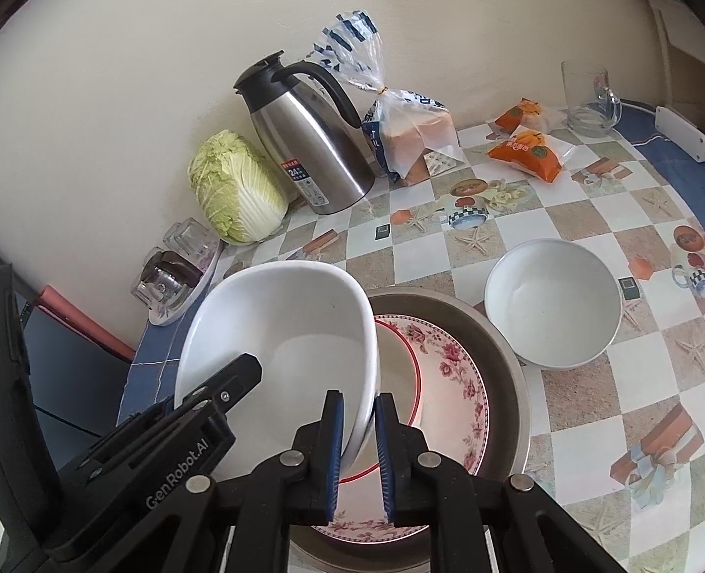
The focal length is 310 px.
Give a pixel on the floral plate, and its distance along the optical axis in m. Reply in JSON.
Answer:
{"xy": [462, 367], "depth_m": 0.202}

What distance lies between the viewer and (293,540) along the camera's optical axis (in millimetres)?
165

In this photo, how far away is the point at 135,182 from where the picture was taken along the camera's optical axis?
0.593 metres

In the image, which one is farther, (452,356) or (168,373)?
(168,373)

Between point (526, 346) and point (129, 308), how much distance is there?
136.8 cm

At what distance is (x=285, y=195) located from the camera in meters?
0.543

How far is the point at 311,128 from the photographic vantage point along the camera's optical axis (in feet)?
1.325

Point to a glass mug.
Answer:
[588,99]

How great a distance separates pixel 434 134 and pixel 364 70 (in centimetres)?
13.0

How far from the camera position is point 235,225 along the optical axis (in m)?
0.496

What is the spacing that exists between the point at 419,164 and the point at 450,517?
0.431 metres

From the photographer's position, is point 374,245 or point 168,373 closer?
point 374,245

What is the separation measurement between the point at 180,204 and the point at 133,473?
752 millimetres

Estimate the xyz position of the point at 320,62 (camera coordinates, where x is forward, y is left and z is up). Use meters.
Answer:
(0.345, 0.045, 0.321)

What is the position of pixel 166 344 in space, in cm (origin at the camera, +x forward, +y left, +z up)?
(54.5, 39.2, -11.2)

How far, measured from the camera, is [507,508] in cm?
5.2

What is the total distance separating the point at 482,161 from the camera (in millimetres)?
404

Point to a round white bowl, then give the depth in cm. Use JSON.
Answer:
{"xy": [554, 303], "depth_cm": 22.2}

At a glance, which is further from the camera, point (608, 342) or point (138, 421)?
point (608, 342)

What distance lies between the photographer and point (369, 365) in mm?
111
